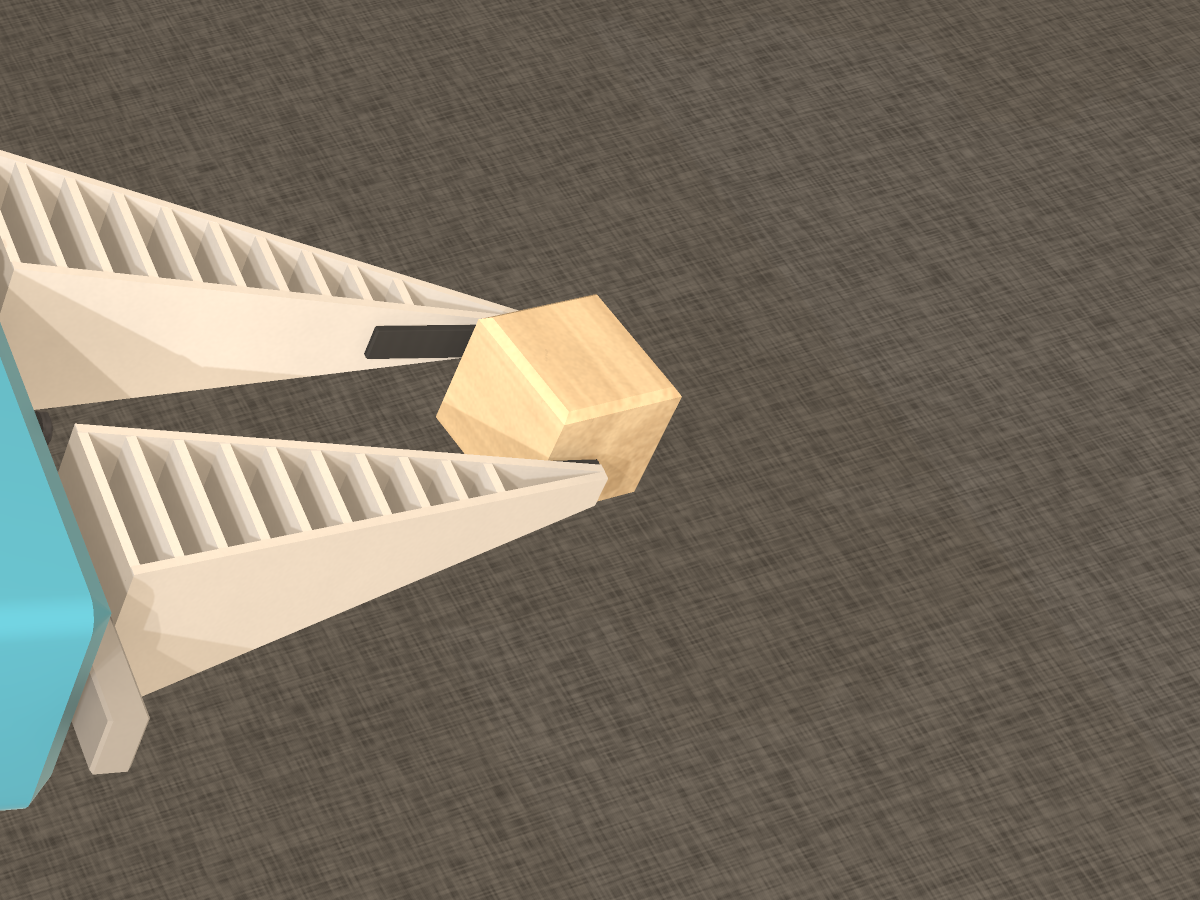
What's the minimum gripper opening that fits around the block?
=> Around 1.3 inches.
